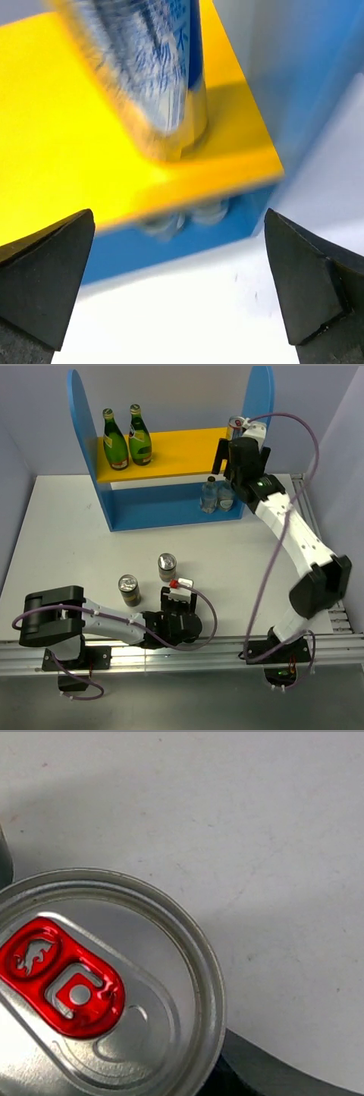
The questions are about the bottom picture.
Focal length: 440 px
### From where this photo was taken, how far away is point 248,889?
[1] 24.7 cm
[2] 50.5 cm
1

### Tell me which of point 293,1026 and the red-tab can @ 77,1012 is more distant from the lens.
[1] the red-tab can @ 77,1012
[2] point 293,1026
2

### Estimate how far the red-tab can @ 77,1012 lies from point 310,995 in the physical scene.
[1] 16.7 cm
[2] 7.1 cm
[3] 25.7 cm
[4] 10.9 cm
1

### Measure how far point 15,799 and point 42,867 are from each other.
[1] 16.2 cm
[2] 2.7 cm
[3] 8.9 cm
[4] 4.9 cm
4

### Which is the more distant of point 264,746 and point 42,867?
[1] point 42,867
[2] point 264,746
2

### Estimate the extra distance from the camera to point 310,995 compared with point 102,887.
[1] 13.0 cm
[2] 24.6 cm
1

